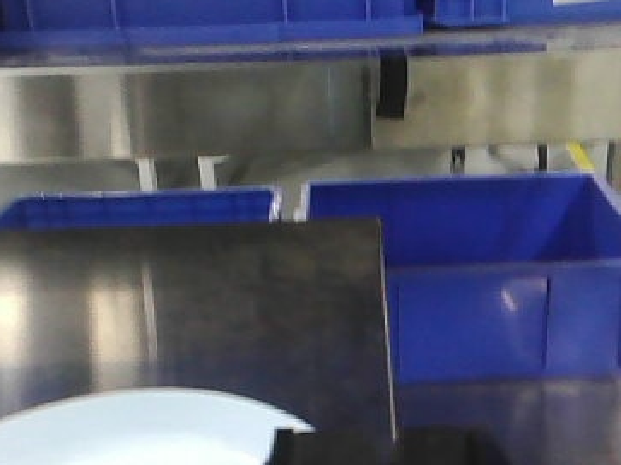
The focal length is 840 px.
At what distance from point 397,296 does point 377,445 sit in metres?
0.747

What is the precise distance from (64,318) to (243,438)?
0.172 meters

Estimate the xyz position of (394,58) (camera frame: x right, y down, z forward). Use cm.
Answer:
(5.2, -10.8, 53.7)

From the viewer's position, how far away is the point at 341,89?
1.785 feet

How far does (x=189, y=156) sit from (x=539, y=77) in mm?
229

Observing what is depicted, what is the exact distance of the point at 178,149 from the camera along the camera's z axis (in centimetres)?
56.5

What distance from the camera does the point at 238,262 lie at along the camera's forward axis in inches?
20.61

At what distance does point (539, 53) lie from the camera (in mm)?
528

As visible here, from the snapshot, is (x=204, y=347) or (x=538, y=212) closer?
(x=204, y=347)

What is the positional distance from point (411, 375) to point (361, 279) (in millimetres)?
685

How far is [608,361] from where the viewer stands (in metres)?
1.121

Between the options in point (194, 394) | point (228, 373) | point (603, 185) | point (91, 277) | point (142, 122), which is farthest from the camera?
point (603, 185)

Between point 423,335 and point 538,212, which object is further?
point 538,212

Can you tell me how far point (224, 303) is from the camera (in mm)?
475

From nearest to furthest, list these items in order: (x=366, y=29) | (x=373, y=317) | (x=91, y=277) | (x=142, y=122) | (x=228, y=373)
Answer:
(x=228, y=373), (x=373, y=317), (x=91, y=277), (x=142, y=122), (x=366, y=29)

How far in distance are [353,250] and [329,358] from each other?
0.412 ft

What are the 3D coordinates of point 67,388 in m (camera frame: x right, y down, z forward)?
(-0.112, 0.073, 0.408)

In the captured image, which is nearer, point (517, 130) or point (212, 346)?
point (212, 346)

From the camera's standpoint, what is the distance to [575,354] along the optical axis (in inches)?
43.98

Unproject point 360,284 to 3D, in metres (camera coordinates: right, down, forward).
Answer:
(0.028, 0.030, 0.484)

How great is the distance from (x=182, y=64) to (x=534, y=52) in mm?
220

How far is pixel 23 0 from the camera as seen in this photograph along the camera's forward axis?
2.361 ft

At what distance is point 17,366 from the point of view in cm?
43.0
